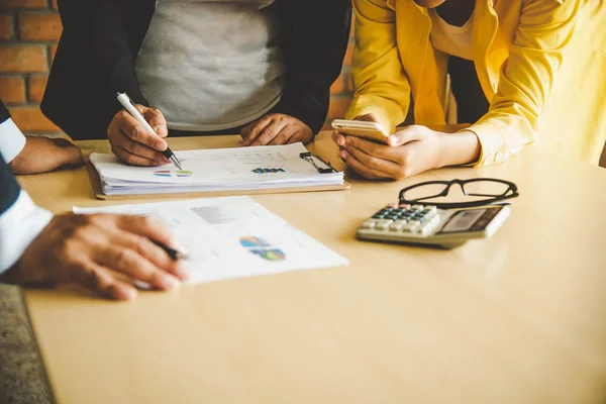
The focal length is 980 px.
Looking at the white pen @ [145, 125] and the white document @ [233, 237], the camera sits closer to the white document.
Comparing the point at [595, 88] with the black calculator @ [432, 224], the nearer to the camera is the black calculator @ [432, 224].
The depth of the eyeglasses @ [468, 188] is 126 centimeters.
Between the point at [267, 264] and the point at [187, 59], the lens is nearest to the point at [267, 264].
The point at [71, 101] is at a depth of 162 centimeters.
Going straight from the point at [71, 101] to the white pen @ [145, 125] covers 40 centimeters.
